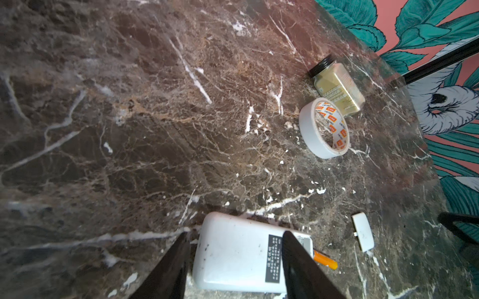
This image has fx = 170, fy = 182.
Suppose another picture is butted against this photo's right edge. Is the white tape roll at x=328, y=151 nearer that shared border than the opposite edge? Yes.
In a coordinate system for this image where y increases upward, would the white tape roll at x=328, y=151 get a higher y value than the beige bottle at x=335, y=84? No.
Assuming grippers parked at each side edge of the image and the closer one picks things up, will the right gripper pick up the black cap at x=328, y=60? Yes.
Ranked by vertical place in the image, with rank 1 nearest the top edge, which of the black cap at x=328, y=60 or the white tape roll at x=328, y=151 has the lower-numbered rank? The black cap.
